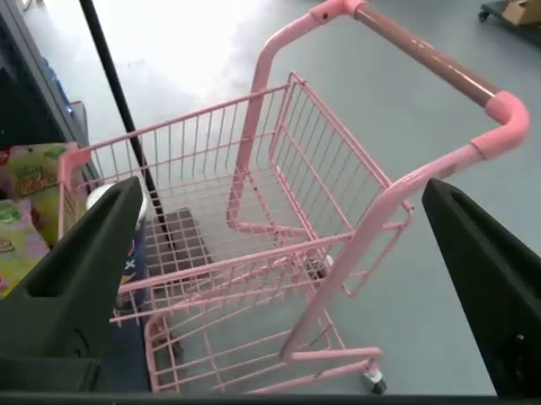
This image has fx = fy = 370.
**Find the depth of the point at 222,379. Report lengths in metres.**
1.045 m.

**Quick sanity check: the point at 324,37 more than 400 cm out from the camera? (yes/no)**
No.

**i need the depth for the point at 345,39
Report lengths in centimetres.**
246.7 cm.

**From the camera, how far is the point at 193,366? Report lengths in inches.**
41.4 in.

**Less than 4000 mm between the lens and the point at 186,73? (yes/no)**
Yes.

